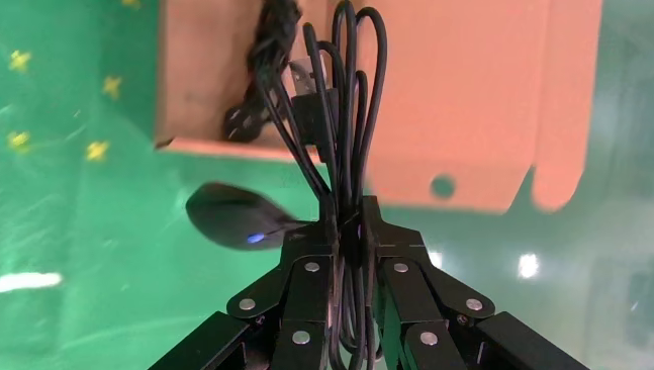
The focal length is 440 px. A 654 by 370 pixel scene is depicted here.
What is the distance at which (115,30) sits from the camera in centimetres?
34.8

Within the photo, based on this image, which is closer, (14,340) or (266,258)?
(14,340)

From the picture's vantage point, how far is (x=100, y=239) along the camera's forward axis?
1.143ft

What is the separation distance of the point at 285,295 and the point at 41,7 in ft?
1.063

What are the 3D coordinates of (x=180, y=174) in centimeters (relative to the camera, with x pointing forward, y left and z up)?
(38.5, 12.8, 0.9)

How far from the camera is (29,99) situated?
0.315m

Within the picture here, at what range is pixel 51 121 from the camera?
1.062 feet

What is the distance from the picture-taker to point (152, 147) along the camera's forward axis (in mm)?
370

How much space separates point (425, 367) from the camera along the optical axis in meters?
0.079

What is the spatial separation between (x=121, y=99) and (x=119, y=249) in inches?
4.77

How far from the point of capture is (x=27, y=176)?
316mm

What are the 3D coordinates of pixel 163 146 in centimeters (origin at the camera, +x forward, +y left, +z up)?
(36.2, 13.5, 3.2)

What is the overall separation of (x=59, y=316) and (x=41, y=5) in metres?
0.231

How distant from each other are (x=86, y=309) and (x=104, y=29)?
221 millimetres

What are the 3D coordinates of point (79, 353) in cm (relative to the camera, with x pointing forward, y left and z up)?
(34.4, 19.9, -13.5)

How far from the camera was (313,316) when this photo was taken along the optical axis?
0.093 m

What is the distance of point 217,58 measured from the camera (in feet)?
1.282

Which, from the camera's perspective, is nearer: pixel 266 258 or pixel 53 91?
pixel 53 91

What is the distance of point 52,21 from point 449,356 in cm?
35.9

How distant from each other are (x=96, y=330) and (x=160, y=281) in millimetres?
62

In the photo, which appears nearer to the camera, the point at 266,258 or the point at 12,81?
the point at 12,81
